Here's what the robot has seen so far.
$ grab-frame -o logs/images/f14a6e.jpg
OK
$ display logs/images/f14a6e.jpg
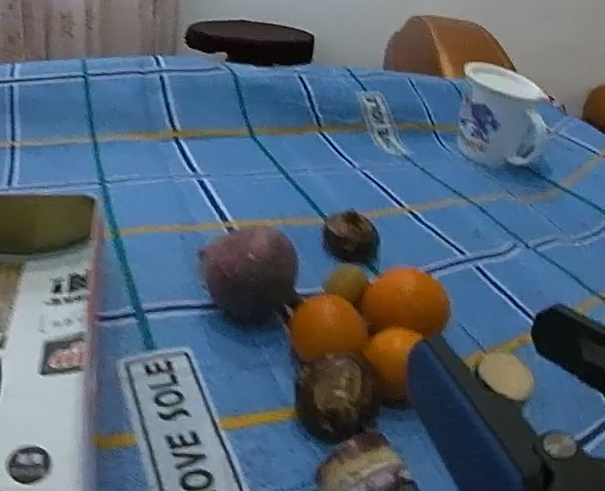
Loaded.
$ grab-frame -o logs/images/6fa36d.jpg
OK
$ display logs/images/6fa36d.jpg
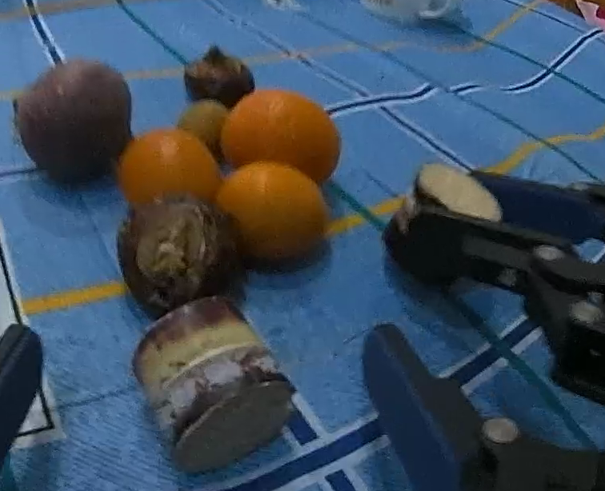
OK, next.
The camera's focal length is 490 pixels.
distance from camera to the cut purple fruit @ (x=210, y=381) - 0.102 metres
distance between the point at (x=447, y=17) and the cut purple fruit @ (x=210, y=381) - 0.486 metres
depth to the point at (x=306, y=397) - 0.136 metres
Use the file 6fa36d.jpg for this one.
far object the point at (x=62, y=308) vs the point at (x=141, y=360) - the point at (x=62, y=308)
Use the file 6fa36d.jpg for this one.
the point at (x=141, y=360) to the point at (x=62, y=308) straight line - 0.047 metres
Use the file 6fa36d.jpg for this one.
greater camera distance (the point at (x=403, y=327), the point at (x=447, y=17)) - the point at (x=447, y=17)
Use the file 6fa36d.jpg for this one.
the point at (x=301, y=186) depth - 0.167 metres
